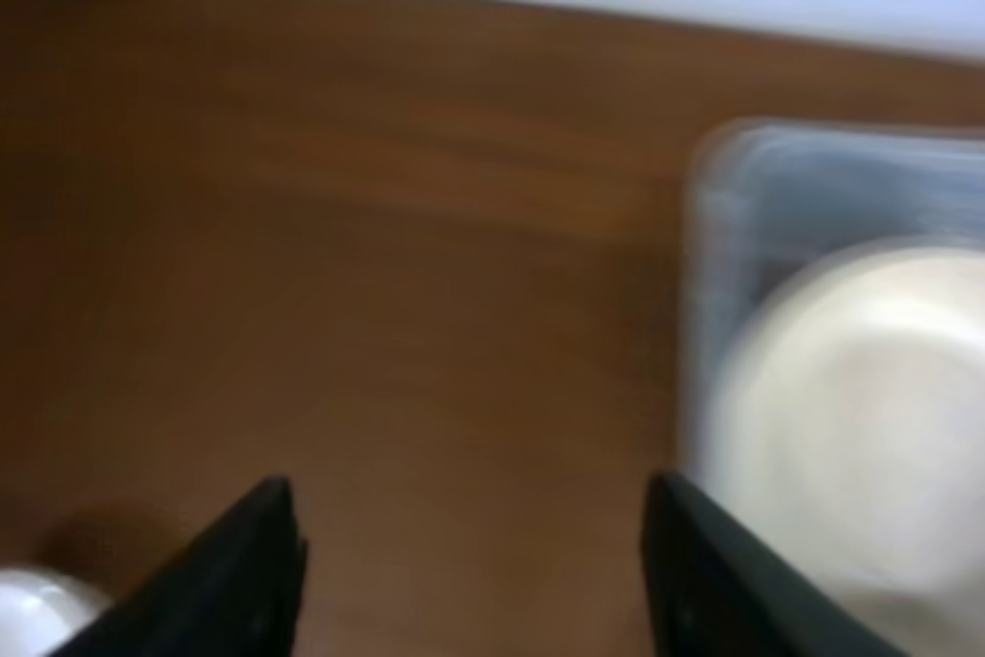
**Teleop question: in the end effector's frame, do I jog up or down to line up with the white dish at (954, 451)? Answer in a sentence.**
Go down.

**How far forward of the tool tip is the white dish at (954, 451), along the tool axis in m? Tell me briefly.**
Looks like 0.211 m.

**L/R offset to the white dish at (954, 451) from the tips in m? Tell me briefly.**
0.236 m to the right.

